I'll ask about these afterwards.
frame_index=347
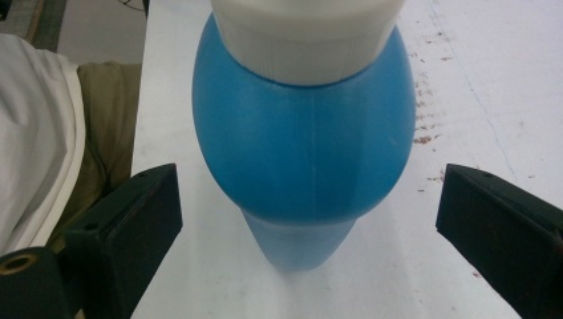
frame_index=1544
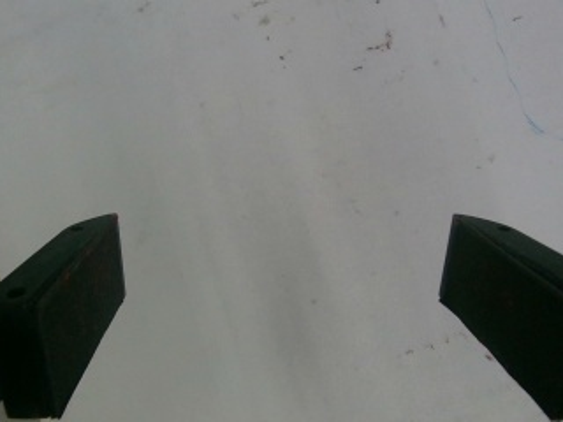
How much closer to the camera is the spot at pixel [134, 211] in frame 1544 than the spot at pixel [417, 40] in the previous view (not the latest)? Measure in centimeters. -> 7.8 cm
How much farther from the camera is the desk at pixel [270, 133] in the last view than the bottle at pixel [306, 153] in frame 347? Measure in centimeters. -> 15.6 cm
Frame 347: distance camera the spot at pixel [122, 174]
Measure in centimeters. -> about 40.9 cm
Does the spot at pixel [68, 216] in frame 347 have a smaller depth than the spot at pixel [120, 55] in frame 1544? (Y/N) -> N
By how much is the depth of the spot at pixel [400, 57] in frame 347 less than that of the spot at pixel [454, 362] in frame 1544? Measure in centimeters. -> 15.5 cm
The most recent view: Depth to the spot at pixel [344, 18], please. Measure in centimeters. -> about 21.2 cm
